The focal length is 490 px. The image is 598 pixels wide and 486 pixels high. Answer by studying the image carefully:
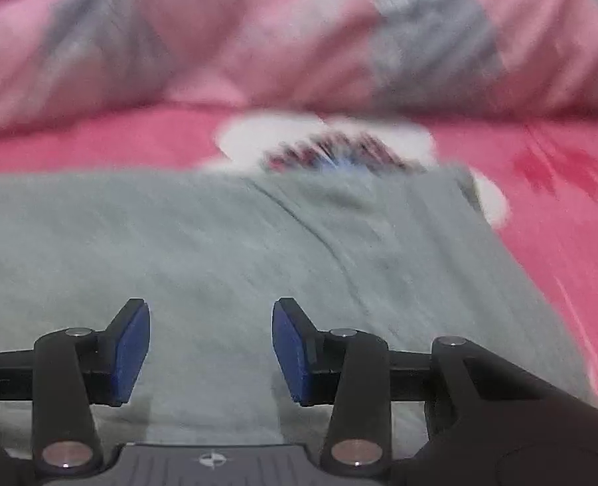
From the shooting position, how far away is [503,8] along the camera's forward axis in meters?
0.412

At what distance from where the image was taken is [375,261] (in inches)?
9.05

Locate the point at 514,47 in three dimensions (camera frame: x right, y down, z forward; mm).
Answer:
(215, -179, 421)

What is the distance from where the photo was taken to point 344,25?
1.393ft

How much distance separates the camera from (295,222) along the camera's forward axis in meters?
0.277

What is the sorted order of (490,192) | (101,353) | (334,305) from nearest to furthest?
(101,353) → (334,305) → (490,192)

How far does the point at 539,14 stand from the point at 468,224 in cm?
31.9

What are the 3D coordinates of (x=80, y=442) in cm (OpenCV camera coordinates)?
(-2.9, 2.9, 6.0)

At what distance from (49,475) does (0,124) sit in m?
0.495

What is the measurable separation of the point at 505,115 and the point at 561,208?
164 millimetres

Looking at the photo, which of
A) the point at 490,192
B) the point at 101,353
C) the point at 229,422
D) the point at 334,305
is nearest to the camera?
the point at 101,353

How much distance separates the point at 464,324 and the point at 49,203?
256mm

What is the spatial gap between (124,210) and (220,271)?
0.087m

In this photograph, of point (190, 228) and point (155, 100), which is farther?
point (155, 100)

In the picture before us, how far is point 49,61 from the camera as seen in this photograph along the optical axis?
0.423 metres

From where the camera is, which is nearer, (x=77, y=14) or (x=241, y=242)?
(x=241, y=242)

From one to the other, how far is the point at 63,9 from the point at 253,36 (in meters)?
0.197

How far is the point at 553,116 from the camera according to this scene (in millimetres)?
485

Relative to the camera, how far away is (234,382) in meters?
0.192

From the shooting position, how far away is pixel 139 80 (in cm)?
47.2

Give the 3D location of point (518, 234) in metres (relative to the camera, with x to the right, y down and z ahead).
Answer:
(0.151, -0.003, 0.317)

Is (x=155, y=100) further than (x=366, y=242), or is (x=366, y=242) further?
(x=155, y=100)

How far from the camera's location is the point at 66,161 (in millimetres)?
414
